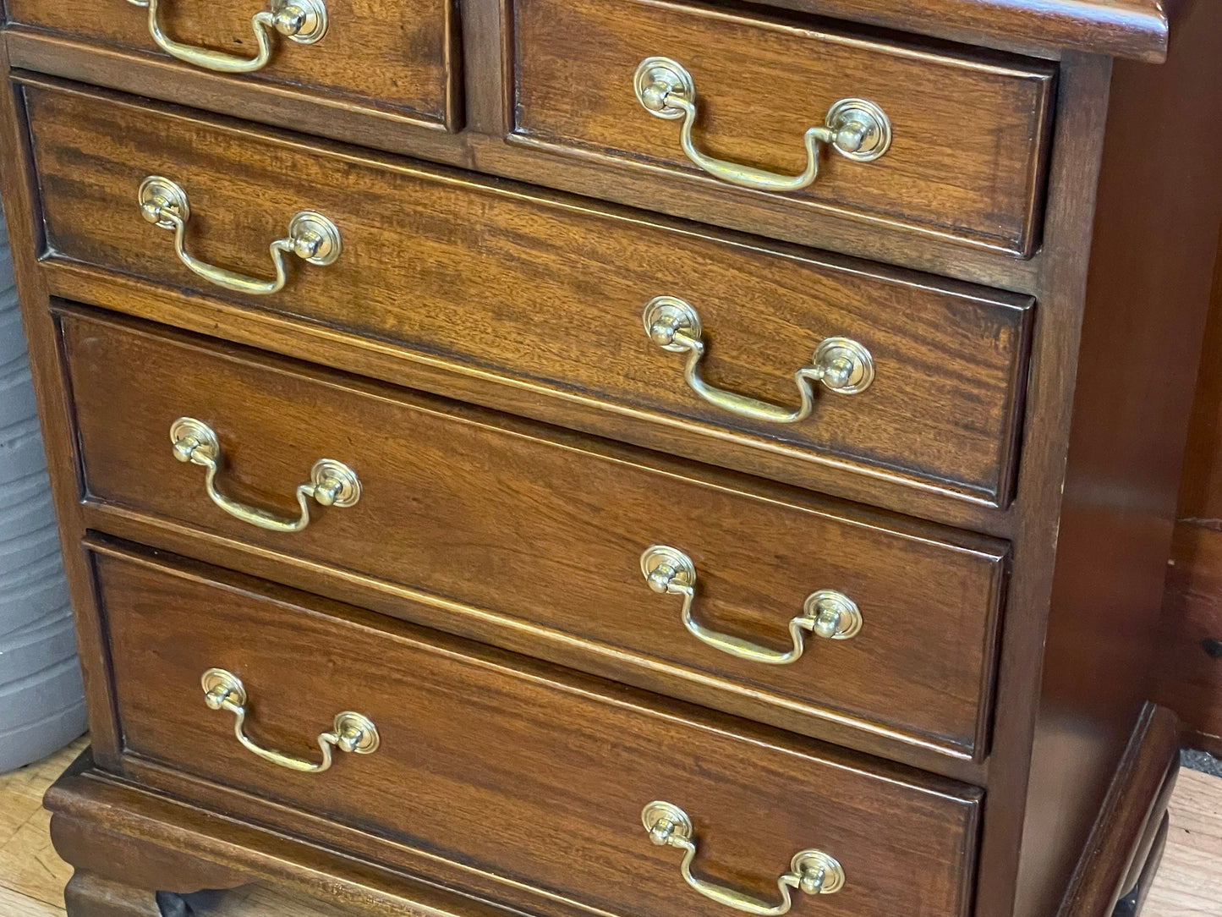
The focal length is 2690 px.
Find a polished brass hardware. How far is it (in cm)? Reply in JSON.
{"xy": [836, 129], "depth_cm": 99.7}
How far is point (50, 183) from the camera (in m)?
1.188
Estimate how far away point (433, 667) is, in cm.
121.6
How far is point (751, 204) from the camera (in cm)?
103.6
